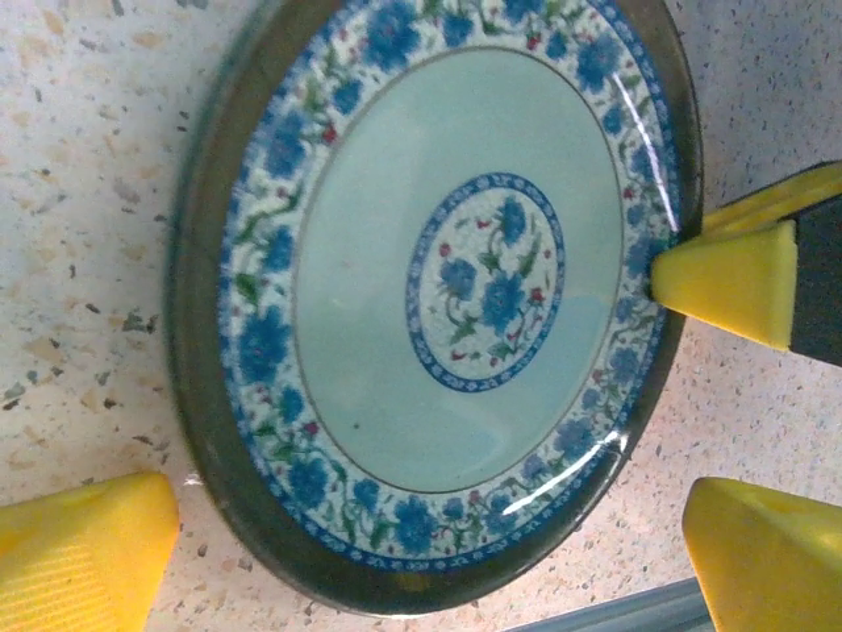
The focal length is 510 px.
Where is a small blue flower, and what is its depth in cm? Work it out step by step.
Location: (416, 526)
Edge pixels: (396, 536), (430, 516)
Size in pixels = sqrt((430 - 396)^2 + (536 - 516)^2) = 39 px
Real size ≈ 1.0 cm
Distance from the camera = focal length * real size / size in pixels = 510 * 1.0 / 39 = 13.1 cm
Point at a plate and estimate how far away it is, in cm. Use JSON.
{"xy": [437, 190], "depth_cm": 11.9}
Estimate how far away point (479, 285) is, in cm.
13.1
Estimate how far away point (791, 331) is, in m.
0.13
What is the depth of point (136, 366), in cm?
9.3
